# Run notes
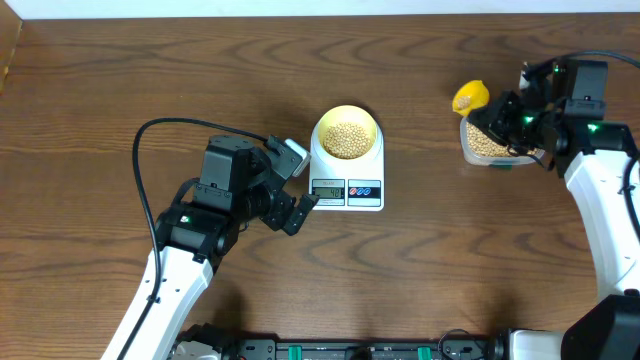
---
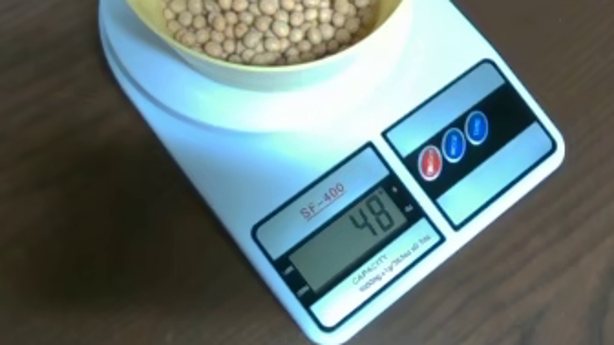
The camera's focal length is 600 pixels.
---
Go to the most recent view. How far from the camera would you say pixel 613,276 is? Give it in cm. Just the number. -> 27.2
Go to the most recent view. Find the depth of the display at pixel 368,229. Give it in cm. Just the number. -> 25.7
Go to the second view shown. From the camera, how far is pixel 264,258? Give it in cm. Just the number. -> 25.0
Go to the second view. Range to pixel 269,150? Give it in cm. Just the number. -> 26.2
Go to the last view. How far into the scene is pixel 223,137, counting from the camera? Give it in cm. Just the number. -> 26.3
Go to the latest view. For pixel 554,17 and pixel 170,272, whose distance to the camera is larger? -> pixel 554,17
